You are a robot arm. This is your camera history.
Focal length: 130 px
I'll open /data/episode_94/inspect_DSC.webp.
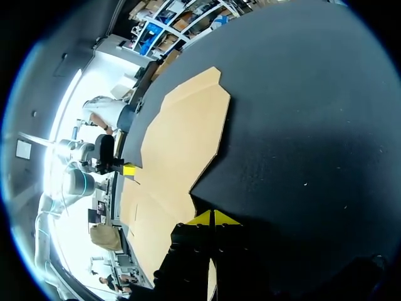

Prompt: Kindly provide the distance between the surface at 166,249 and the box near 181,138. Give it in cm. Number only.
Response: 15.9

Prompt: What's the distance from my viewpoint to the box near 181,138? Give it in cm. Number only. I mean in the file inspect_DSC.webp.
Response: 17.6

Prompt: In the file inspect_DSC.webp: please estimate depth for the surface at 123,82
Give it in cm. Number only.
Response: 224.0

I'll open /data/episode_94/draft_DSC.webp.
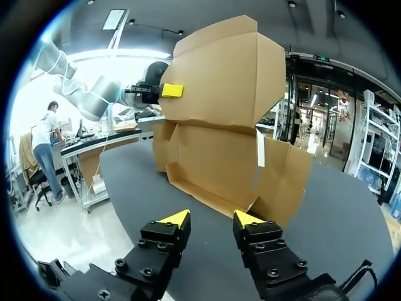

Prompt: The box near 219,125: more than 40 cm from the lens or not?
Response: No

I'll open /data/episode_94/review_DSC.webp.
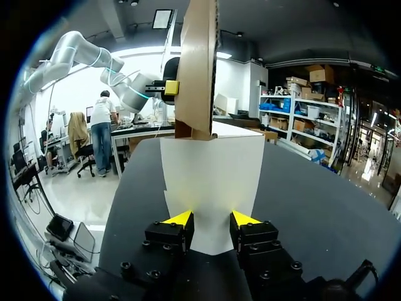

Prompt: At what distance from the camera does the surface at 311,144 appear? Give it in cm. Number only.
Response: 229.7

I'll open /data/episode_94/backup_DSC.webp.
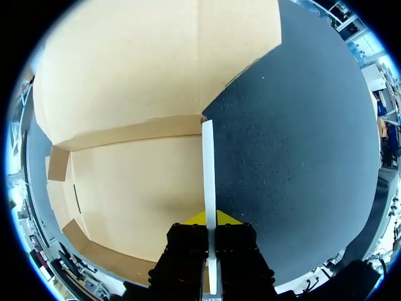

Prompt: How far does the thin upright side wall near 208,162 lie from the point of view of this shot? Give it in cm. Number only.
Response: 6.5

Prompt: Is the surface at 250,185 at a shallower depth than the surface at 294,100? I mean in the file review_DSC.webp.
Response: Yes

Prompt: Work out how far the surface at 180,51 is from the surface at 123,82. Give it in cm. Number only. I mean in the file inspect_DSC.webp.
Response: 152.7

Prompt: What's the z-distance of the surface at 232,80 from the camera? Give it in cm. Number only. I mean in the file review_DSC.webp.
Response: 316.6

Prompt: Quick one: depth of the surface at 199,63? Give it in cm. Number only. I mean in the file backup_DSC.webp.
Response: 10.1

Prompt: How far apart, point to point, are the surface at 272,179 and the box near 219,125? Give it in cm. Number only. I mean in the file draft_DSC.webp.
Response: 11.3

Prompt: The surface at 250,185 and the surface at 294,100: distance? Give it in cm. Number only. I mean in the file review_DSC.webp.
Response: 312.5

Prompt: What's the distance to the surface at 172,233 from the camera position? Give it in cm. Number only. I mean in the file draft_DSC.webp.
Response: 6.9

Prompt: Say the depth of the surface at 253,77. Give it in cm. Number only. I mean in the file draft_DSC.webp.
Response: 12.7

